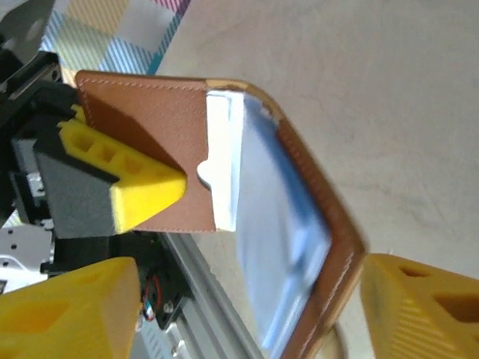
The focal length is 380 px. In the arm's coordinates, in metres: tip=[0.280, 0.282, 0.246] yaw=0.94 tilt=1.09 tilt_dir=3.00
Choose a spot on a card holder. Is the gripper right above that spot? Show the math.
Card holder: pixel (155, 113)
Going straight down, the gripper lands at: (313, 282)
Gap right in the picture ≈ -0.061 m
Gap up in the picture ≈ 0.070 m
Picture right, in the arm's axes = (cos(yaw), sin(yaw)) = (cos(0.94), sin(0.94)) = (0.590, 0.808)
Picture up, in the arm's axes = (-sin(yaw), cos(yaw)) = (-0.808, 0.590)
Move = gap right × picture right + gap up × picture up = -0.061 × (0.590, 0.808) + 0.070 × (-0.808, 0.590) = (-0.093, -0.008) m
Target = tip + move = (0.280, 0.282) + (-0.093, -0.008) = (0.187, 0.274) m
Length of the move = √((-0.093)² + (-0.008)²) = 0.093 m
Lined up (within 0.02 m)? 0.093 ≥ 0.02, so no
